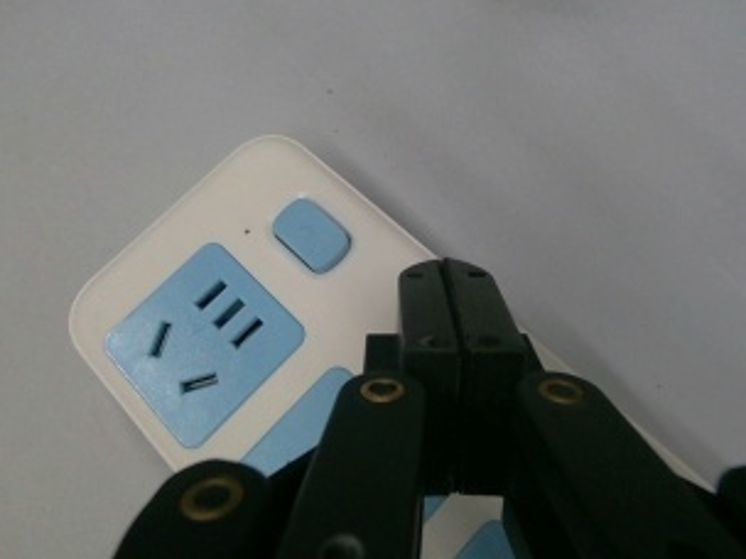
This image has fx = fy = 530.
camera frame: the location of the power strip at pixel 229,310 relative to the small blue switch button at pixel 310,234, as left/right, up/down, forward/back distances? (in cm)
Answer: 1.7 cm left, then 1.7 cm down, then 0.3 cm back
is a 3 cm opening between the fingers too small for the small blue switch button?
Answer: No
